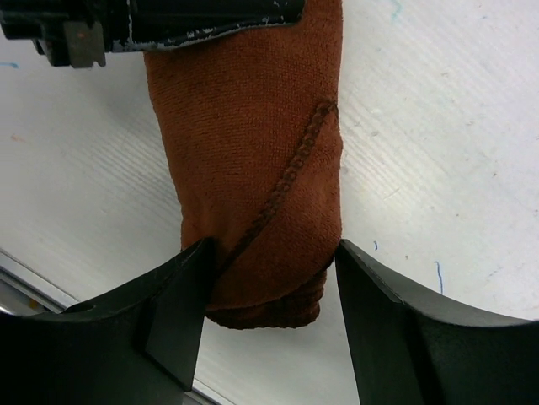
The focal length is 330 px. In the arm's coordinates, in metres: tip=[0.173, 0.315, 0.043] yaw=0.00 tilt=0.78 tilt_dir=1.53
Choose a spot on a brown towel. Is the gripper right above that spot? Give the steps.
Brown towel: at (244, 101)
Going straight down, the gripper lands at: (273, 247)
Gap right in the image: about -0.011 m
Gap up in the image: about 0.060 m
Image right, in the arm's axes = (cos(yaw), sin(yaw)) = (cos(0.00), sin(0.00)) = (1.000, 0.000)
Image up, in the arm's axes = (-sin(yaw), cos(yaw)) = (0.000, 1.000)
Move = gap right * image right + gap up * image up = -0.011 * (1.000, 0.000) + 0.060 * (0.000, 1.000) = (-0.011, 0.060) m
New position = tip + move = (0.173, 0.315) + (-0.011, 0.060) = (0.162, 0.375) m
Length of the move = sqrt((-0.011)^2 + 0.060^2) = 0.061 m
Lined up (within 0.02 m)? 0.061 >= 0.02, so no
